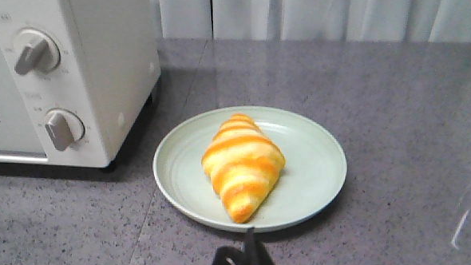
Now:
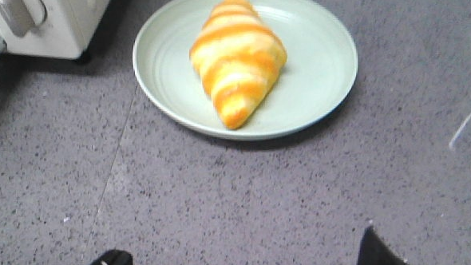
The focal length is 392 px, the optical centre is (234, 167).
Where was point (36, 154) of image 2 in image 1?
[63, 250]
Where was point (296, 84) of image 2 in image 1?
[295, 184]
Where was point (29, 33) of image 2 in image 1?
[68, 147]
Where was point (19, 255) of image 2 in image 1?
out of view
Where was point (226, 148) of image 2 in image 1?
[234, 241]
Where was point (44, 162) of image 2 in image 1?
[69, 257]
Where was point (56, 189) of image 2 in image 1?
out of view
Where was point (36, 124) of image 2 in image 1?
[64, 224]
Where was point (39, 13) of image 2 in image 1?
[79, 132]
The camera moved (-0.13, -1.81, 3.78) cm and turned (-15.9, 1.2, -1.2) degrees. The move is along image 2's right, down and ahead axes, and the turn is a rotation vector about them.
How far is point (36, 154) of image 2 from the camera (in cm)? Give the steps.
Same point in image 1: (63, 250)
Lens distortion: small
Without the rotation = (63, 250) rotated by (15.9, -1.2, 1.2) degrees = (56, 137)
Disparity in x = 56 − 36 = 20 px
Pixels from centre = 56 − 234 = -178 px
Depth = (focal length × move right − pixels from centre × move ahead) ÷ disparity = (392 × (-0.13) − (-178) × 3.78) ÷ 20 = (-50.96 − (-672.84)) ÷ 20 = 621.88 ÷ 20 = 31.1 cm
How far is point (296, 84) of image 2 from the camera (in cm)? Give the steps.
Same point in image 1: (295, 184)
Lens distortion: small
Without the rotation = (295, 184) rotated by (15.9, -1.2, 1.2) degrees = (289, 75)
Disparity in y = 75 − 84 = -9 px, too small to triangulate
Depth ≈ 35.7 cm
